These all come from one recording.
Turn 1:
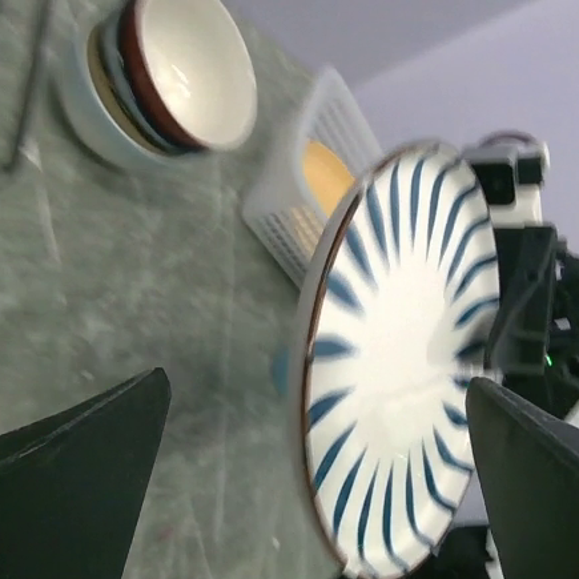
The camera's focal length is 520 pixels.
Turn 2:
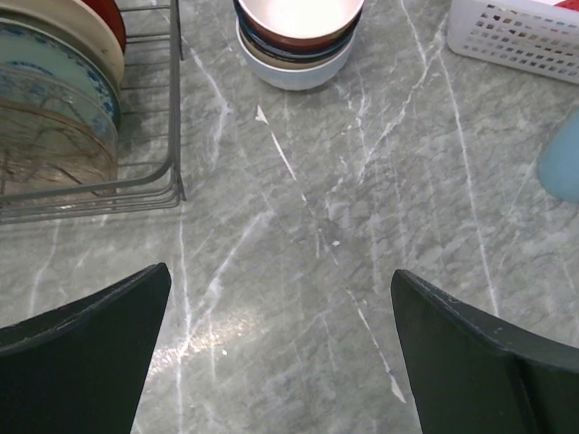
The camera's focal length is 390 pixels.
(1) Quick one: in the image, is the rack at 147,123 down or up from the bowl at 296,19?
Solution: down
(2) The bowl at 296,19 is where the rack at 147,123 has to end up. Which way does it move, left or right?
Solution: right
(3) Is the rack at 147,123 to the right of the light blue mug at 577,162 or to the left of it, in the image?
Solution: left
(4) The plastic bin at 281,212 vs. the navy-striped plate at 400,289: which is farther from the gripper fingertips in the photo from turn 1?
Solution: plastic bin
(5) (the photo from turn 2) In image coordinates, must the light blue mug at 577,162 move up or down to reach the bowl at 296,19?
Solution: up
